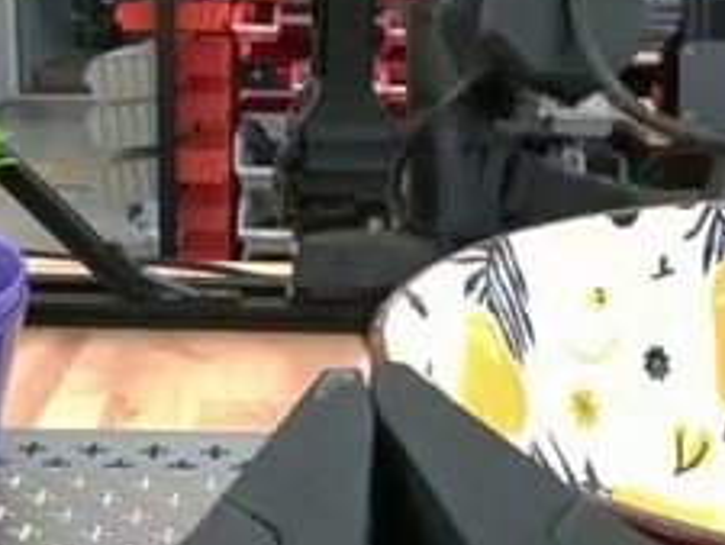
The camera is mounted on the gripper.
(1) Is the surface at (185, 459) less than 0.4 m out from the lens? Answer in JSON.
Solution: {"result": true}
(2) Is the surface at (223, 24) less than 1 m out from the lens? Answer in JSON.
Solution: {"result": false}
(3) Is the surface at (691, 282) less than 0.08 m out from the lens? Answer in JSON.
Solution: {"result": false}
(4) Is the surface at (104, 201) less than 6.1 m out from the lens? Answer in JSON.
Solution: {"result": true}
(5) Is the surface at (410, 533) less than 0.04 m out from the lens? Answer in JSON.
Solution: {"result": false}
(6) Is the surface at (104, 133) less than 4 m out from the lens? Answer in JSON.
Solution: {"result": true}
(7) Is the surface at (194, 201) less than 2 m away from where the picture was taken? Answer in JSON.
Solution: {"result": false}
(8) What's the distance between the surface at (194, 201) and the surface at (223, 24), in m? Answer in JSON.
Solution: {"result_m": 0.48}
